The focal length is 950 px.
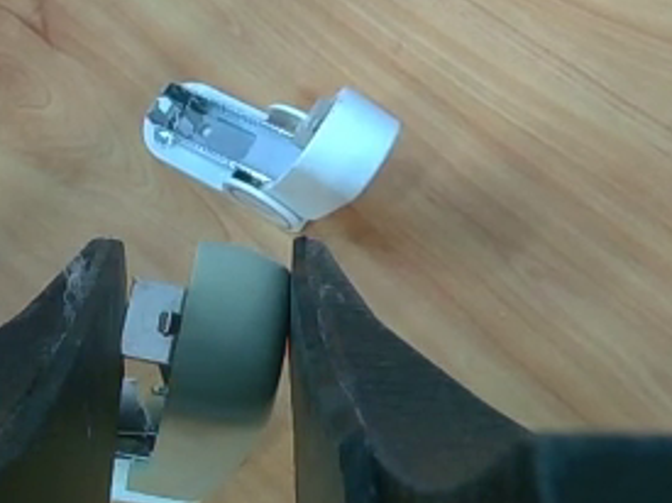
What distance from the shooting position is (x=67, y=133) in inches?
11.98

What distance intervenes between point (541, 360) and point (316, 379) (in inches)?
6.51

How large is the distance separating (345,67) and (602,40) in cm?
7.5

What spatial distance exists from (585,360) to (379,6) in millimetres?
123

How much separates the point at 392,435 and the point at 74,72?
0.263m

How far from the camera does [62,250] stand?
0.954ft

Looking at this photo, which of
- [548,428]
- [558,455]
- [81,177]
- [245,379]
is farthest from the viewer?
[81,177]

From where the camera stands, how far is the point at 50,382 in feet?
0.290

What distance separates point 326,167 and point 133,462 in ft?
0.264

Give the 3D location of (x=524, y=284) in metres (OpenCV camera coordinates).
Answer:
(0.049, 0.008, 0.257)

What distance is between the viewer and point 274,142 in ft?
0.863

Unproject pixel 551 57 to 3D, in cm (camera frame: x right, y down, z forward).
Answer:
(6.2, -5.6, 27.5)

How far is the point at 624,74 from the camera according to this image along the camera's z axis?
0.269m

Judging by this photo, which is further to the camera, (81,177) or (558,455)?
(81,177)

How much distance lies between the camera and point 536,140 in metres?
0.268

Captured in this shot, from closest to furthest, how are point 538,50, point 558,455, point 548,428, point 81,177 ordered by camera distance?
1. point 558,455
2. point 548,428
3. point 538,50
4. point 81,177

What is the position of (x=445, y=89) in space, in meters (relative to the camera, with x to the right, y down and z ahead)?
(0.032, -0.048, 0.280)

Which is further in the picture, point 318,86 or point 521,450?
point 318,86

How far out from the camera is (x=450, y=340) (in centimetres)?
25.6

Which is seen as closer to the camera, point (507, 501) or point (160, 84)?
point (507, 501)

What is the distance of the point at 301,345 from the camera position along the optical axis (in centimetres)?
10.6

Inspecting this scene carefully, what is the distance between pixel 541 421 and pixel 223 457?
0.116 metres

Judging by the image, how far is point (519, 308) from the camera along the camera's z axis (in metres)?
0.255
